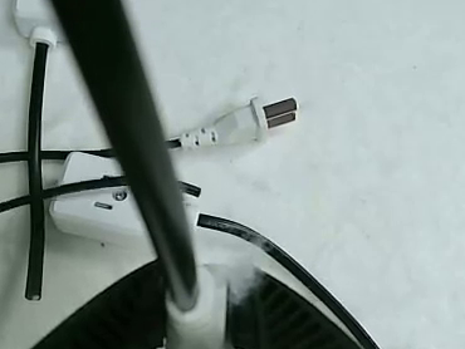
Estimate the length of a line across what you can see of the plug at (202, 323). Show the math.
Physical size ≈ 1.2 cm
Edge pixels: (166, 323), (226, 323)
Size in the image = 226 - 166 = 60 px
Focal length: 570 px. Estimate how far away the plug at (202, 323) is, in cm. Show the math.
Depth = focal length * physical size / size in the image = 570 * 1.2 / 60 = 11.4 cm
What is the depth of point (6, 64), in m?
0.255
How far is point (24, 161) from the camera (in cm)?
23.8
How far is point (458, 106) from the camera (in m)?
0.271
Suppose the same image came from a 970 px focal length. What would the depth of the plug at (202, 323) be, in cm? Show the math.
Depth = focal length * physical size / size in the image = 970 * 1.2 / 60 = 19.4 cm
